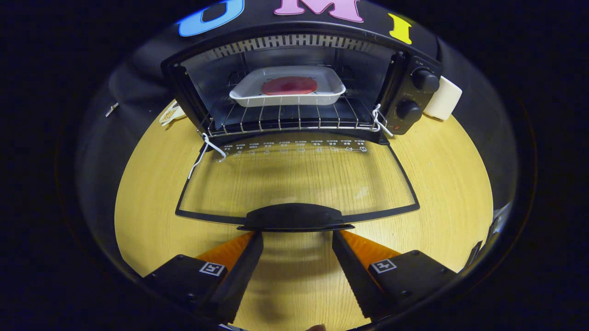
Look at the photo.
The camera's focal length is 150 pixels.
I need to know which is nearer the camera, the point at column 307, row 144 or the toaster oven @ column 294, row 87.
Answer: The toaster oven @ column 294, row 87.
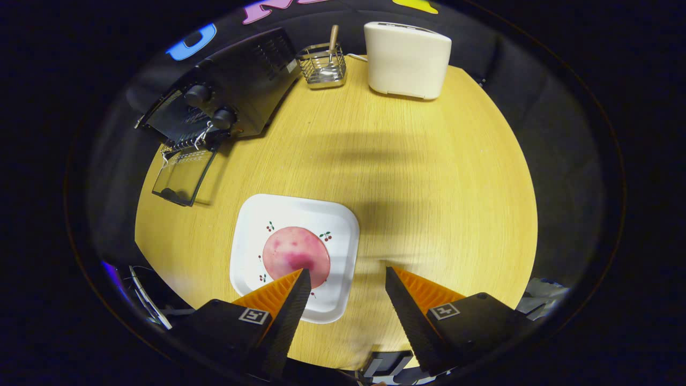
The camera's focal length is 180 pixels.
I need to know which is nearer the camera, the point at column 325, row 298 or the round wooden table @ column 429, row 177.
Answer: The point at column 325, row 298.
